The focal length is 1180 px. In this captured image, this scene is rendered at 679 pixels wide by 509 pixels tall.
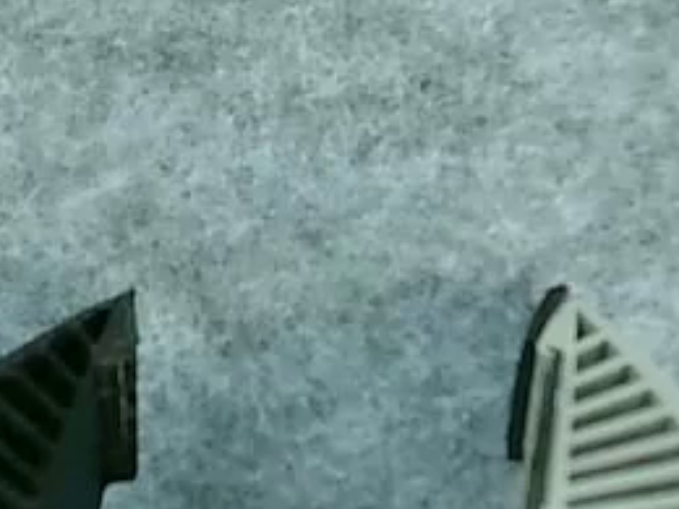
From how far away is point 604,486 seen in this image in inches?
3.69

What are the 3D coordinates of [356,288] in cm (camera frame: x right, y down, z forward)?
(0.2, 0.4, 13.0)

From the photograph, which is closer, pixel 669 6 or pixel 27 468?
pixel 27 468

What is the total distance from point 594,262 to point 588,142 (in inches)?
0.50

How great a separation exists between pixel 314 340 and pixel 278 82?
0.094ft

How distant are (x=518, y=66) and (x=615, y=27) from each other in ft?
0.035

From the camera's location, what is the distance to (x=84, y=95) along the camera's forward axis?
0.131 metres

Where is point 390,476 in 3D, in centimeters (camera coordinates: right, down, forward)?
(0.5, 2.4, 13.0)

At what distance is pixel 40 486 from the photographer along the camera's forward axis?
0.093m

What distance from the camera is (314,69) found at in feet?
0.425

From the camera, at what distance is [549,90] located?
0.422 ft

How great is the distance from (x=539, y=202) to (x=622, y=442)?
0.120ft

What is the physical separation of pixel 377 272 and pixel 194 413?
2.5 centimetres

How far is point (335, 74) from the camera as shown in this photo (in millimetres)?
129

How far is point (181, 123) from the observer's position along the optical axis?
13.0 centimetres

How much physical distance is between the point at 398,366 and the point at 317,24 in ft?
0.126

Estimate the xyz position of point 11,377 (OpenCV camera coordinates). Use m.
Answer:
(-0.029, 0.011, 0.103)

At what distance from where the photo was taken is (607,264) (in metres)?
0.129

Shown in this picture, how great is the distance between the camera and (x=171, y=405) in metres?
0.131
